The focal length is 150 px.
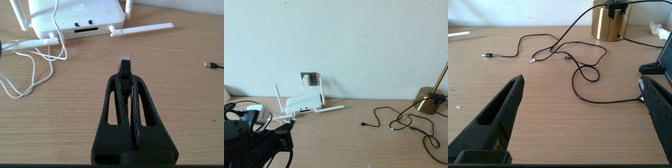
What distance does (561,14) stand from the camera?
53.2 cm

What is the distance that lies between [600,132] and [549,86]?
0.516 feet

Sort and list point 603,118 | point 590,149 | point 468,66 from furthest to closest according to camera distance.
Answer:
1. point 468,66
2. point 603,118
3. point 590,149

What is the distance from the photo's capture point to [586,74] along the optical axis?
378mm

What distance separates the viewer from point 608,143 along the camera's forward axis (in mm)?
257

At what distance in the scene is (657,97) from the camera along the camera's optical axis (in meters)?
0.09

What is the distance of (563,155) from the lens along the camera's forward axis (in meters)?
0.25

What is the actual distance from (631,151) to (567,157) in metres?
0.11

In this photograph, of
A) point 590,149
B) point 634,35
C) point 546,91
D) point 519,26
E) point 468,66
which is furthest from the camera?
point 519,26

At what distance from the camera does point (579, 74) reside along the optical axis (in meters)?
0.38

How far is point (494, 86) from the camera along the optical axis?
37.3cm

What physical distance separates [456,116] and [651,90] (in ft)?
1.18

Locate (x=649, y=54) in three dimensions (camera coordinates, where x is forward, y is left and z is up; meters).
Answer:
(0.410, -0.256, 0.084)

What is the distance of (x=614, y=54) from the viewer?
1.389ft

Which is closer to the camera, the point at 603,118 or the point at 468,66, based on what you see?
the point at 603,118

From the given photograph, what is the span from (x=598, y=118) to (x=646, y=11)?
1.431ft

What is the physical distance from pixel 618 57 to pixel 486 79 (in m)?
0.35

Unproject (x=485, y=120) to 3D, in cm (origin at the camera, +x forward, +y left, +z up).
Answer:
(8.0, 3.9, -1.9)

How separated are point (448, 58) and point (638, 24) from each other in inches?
24.94

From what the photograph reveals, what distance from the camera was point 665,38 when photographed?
0.45 metres

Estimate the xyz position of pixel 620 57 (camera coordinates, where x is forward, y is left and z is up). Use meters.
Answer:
(0.412, -0.171, 0.075)

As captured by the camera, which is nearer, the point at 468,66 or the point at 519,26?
the point at 468,66

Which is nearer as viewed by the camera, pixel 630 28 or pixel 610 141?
pixel 610 141
